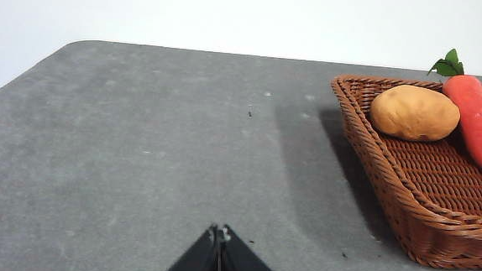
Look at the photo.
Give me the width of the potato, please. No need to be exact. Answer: Around 6 centimeters across.
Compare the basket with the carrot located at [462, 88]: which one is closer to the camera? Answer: The basket is in front.
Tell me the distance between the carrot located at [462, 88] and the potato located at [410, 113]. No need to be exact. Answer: approx 8 centimeters
